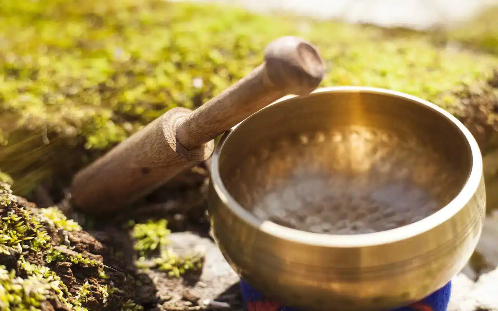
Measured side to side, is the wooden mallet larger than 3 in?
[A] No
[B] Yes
[A]

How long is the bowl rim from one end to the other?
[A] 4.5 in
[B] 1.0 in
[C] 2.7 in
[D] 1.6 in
[A]

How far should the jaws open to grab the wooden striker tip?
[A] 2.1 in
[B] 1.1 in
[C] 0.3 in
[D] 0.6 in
[B]

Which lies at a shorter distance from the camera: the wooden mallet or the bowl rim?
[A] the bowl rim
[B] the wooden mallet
[A]

